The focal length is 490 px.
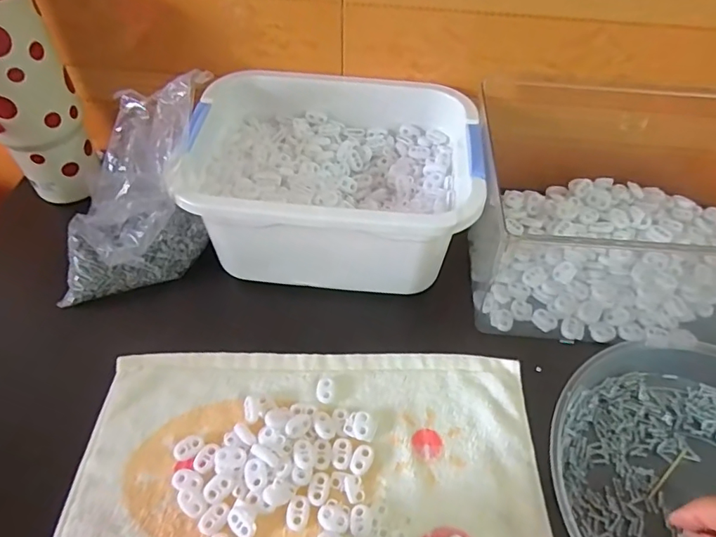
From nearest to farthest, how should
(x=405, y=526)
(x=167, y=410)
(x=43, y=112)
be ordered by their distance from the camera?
(x=405, y=526), (x=167, y=410), (x=43, y=112)

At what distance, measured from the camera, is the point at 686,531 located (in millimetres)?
313

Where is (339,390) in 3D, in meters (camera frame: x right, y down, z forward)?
(-0.015, 0.099, 0.399)

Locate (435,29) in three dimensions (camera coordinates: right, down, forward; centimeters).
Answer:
(7.0, -21.6, 44.6)

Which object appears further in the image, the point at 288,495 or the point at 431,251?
the point at 431,251

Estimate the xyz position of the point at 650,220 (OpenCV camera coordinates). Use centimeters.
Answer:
(29.1, -4.8, 49.0)

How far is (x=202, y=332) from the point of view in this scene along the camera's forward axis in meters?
0.526

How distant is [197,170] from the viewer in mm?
428

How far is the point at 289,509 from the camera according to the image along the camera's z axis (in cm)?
34.0

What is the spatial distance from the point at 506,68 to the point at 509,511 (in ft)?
1.248

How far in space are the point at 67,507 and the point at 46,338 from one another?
0.296 m

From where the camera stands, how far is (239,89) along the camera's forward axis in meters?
0.477

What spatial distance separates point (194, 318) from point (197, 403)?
0.463ft

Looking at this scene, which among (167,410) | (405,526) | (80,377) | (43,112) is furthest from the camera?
(80,377)

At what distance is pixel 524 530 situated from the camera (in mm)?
335

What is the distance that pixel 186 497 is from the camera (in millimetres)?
341

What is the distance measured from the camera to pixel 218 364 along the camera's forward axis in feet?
1.356

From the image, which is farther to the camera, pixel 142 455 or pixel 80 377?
pixel 80 377

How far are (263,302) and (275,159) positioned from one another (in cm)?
14.2

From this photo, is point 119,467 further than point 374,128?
No

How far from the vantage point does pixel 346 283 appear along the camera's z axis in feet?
1.446

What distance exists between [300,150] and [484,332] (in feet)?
0.799

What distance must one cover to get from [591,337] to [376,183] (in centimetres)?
24.6
